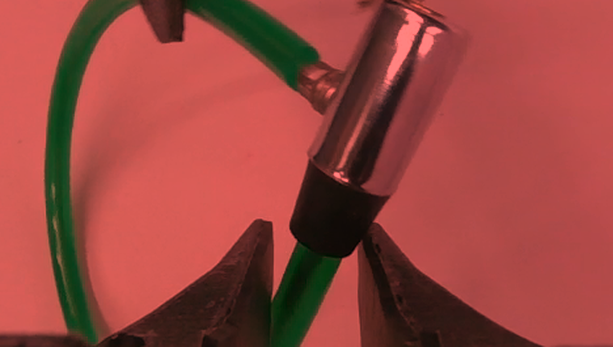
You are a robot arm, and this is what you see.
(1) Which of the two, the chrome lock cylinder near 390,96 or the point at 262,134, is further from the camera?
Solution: point at 262,134
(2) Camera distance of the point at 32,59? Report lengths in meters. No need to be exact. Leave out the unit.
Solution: 0.33
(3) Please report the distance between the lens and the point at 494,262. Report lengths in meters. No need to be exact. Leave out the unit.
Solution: 0.38
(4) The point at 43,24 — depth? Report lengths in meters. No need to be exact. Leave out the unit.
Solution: 0.34
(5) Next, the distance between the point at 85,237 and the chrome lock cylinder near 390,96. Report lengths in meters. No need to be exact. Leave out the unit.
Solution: 0.25
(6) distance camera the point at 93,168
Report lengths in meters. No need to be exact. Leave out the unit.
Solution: 0.32
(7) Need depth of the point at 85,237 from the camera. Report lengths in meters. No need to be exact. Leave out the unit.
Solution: 0.31
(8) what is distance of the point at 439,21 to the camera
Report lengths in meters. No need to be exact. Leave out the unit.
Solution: 0.11
